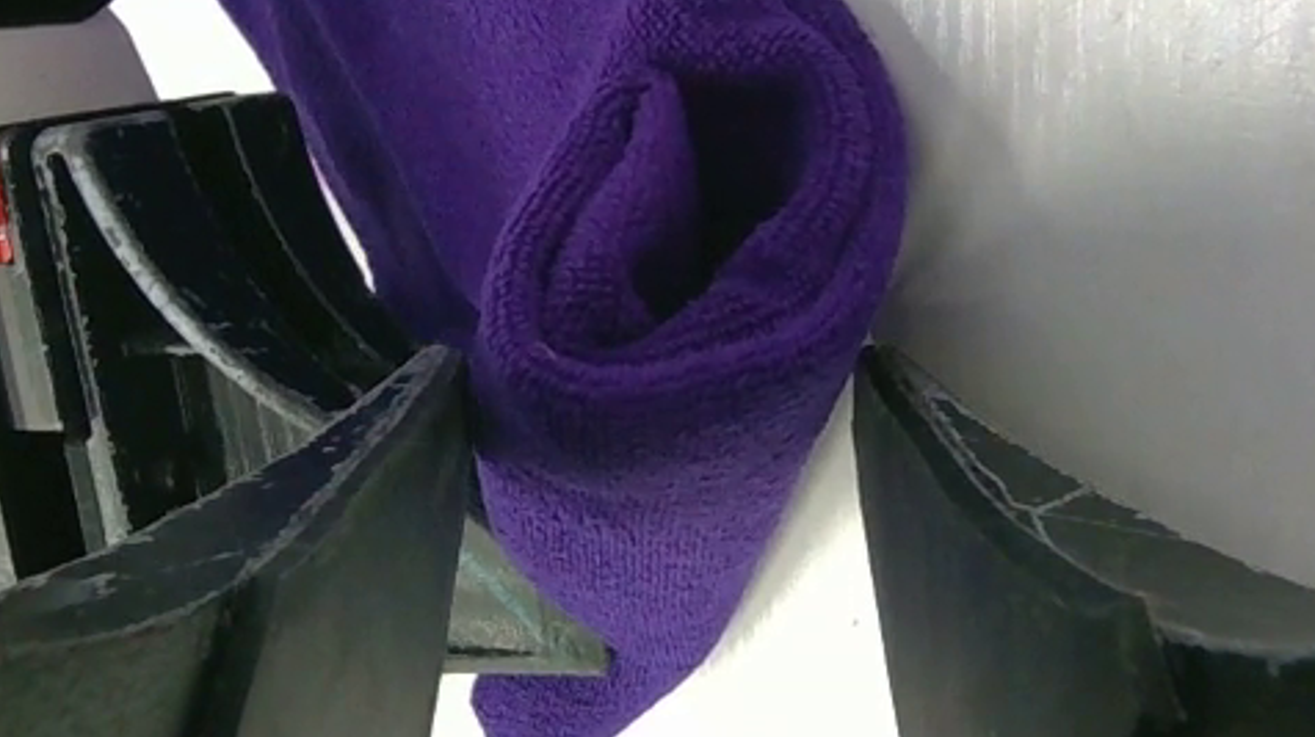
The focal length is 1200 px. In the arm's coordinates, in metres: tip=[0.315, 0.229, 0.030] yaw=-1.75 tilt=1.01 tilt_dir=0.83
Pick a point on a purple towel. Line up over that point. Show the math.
Purple towel: at (567, 51)
Spot straight below the gripper: (657, 367)
Offset right in the picture ~ -0.036 m
Offset up in the picture ~ 0.030 m
Picture right, in the arm's axes = (cos(yaw), sin(yaw)) = (cos(-1.75), sin(-1.75)) = (-0.178, -0.984)
Picture up, in the arm's axes = (-sin(yaw), cos(yaw)) = (0.984, -0.178)
Move = offset right * picture right + offset up * picture up = -0.036 * (-0.178, -0.984) + 0.030 * (0.984, -0.178) = (0.036, 0.030) m
Target = tip + move = (0.315, 0.229) + (0.036, 0.030) = (0.351, 0.259) m
Length of the move = sqrt(0.036**2 + 0.030**2) = 0.047 m
Lined up already (within 0.02 m)? 0.047 >= 0.02, so no
